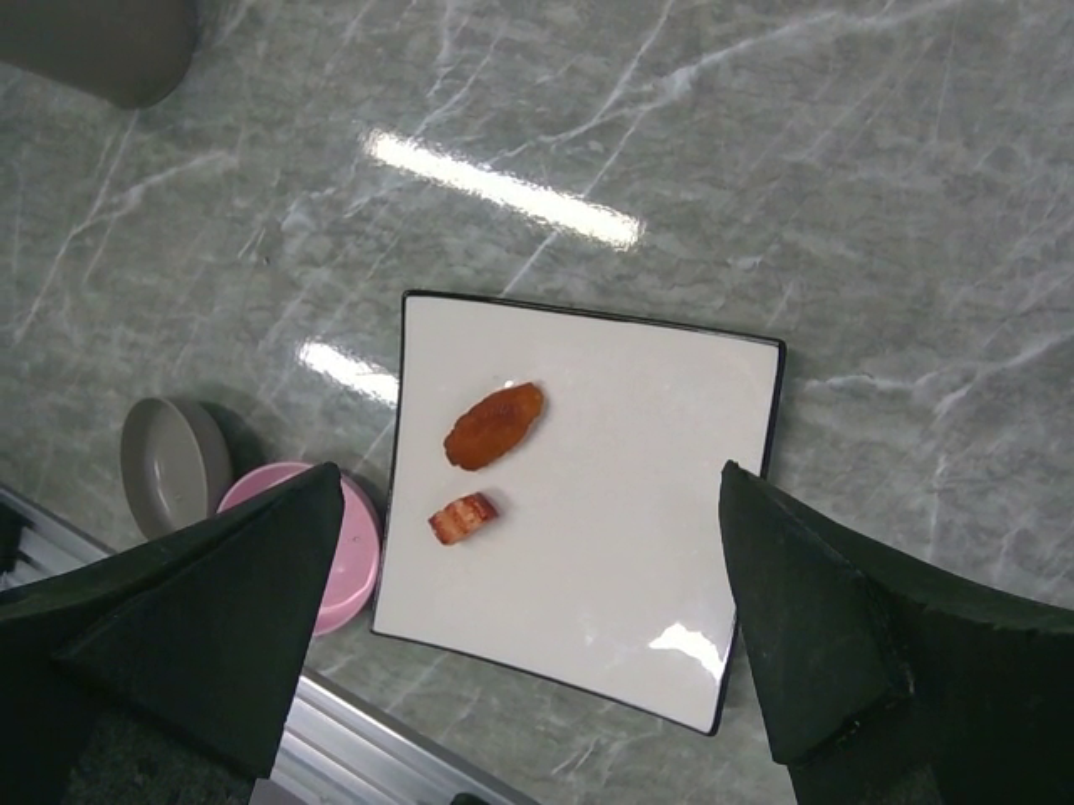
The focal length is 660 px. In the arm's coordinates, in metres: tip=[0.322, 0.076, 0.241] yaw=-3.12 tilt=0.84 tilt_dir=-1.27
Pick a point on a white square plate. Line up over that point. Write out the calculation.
White square plate: pixel (594, 587)
Where the gripper would land: (664, 403)
Error right in the image ≈ -0.039 m
Error up in the image ≈ -0.107 m
Image right, in the arm's axes = (cos(yaw), sin(yaw)) = (cos(-3.12), sin(-3.12)) = (-1.000, -0.022)
Image up, in the arm's axes = (-sin(yaw), cos(yaw)) = (0.022, -1.000)
Move = error right · image right + error up · image up = -0.039 · (-1.000, -0.022) + (-0.107) · (0.022, -1.000) = (0.037, 0.108) m
Target = tip + move = (0.322, 0.076) + (0.037, 0.108) = (0.359, 0.184) m
Length of the move = √(0.037² + 0.108²) = 0.114 m
Already lined up (within 0.02 m)? 0.114 ≥ 0.02, so no
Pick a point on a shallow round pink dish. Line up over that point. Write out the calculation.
Shallow round pink dish: pixel (353, 577)
Where the gripper would land: (664, 403)
Error right in the image ≈ -0.202 m
Error up in the image ≈ -0.120 m
Image right, in the arm's axes = (cos(yaw), sin(yaw)) = (cos(-3.12), sin(-3.12)) = (-1.000, -0.022)
Image up, in the arm's axes = (-sin(yaw), cos(yaw)) = (0.022, -1.000)
Move = error right · image right + error up · image up = -0.202 · (-1.000, -0.022) + (-0.120) · (0.022, -1.000) = (0.199, 0.124) m
Target = tip + move = (0.322, 0.076) + (0.199, 0.124) = (0.521, 0.200) m
Length of the move = √(0.199² + 0.124²) = 0.234 m
Already lined up (within 0.02 m)? 0.234 ≥ 0.02, so no
